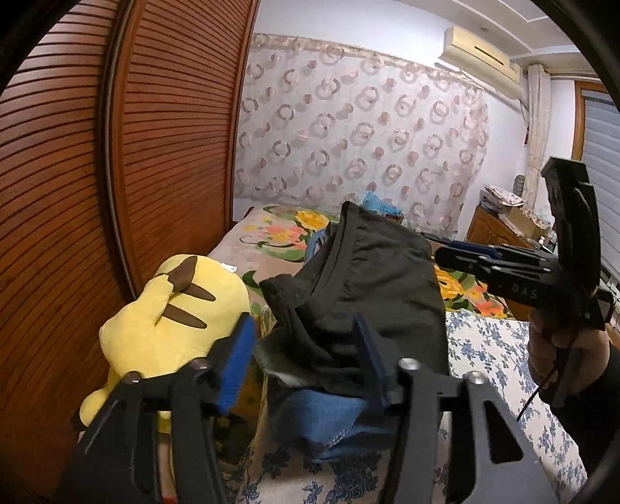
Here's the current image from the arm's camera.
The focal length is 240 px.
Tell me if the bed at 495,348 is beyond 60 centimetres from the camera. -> no
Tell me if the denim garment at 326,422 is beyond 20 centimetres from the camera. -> no
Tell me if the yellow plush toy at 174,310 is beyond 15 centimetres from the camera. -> yes
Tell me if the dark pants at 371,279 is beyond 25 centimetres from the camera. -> no
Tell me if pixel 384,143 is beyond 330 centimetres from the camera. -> no
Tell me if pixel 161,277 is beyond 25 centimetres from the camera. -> yes
